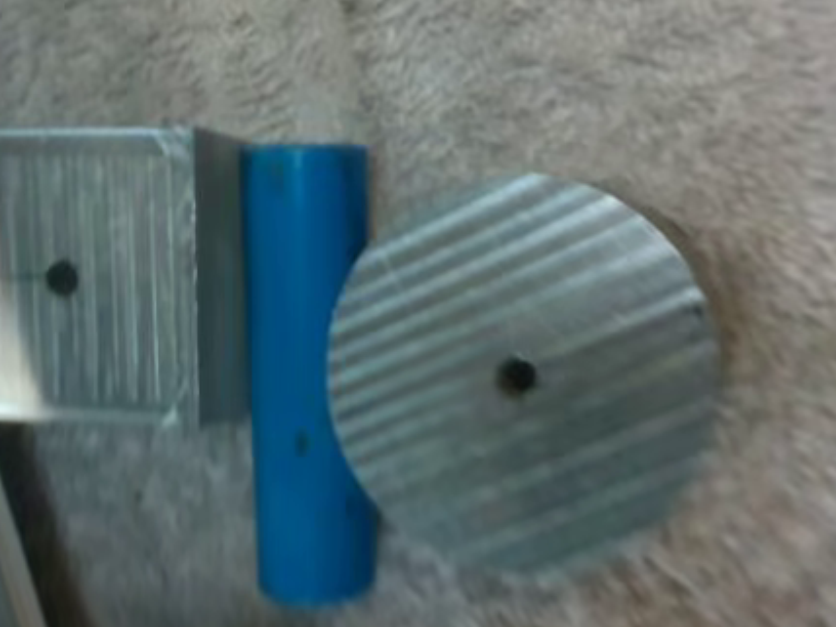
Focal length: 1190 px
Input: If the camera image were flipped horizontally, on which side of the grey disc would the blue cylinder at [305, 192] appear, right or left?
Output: right
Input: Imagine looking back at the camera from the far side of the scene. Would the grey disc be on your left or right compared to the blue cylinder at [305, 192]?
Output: left
